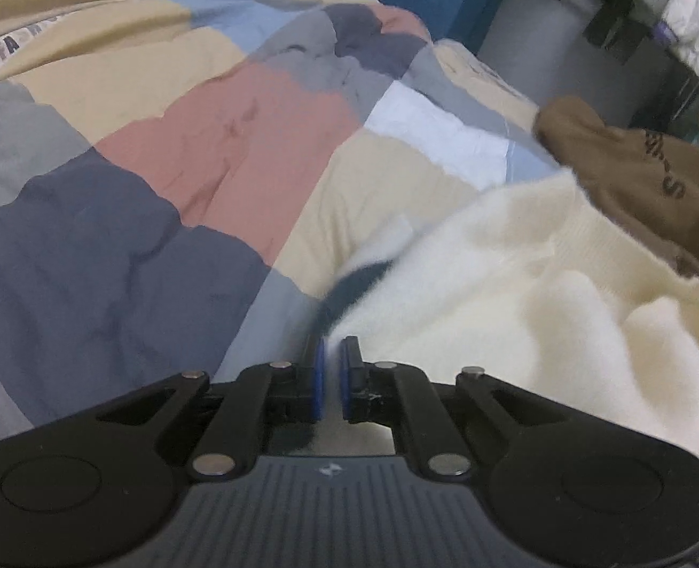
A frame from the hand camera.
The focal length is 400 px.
Looking through the camera, the patchwork quilt @ (120, 158) is about 25 cm away.
Measured from the camera, the surface at (523, 135) sits behind the hoodie @ (654, 185) by 15 cm.
The estimated distance from the surface at (249, 12) to the surface at (119, 231) is 40 cm.
Of the surface at (249, 12) and the surface at (618, 40), nearest the camera position is the surface at (249, 12).
The distance from the camera to the surface at (259, 228) is 26 cm.
The image puts the surface at (133, 12) at a depth of 32 cm.
